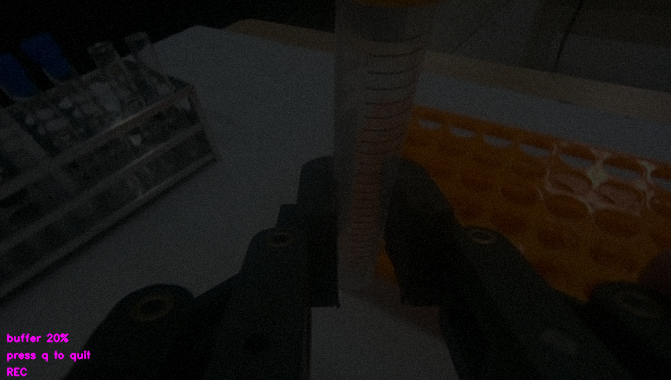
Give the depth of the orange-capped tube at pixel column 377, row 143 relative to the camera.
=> 6.5 centimetres
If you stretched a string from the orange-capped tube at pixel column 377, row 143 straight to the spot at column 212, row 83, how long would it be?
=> 40.2 centimetres
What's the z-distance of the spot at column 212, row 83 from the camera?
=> 41.6 centimetres
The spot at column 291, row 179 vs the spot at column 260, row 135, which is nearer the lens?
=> the spot at column 291, row 179
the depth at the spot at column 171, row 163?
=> 27.8 centimetres
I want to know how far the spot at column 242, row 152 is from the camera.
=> 31.3 centimetres
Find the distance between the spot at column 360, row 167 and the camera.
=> 7.0 centimetres
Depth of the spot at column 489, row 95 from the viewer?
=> 34.5 centimetres
